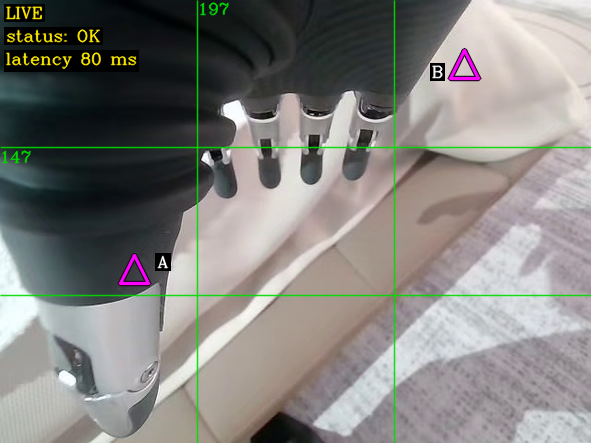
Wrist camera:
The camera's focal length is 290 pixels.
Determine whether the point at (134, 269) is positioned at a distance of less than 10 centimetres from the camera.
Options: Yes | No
Yes
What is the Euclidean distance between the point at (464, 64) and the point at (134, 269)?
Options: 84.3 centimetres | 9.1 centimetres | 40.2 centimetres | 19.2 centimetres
40.2 centimetres
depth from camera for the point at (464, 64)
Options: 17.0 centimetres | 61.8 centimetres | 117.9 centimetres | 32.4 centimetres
32.4 centimetres
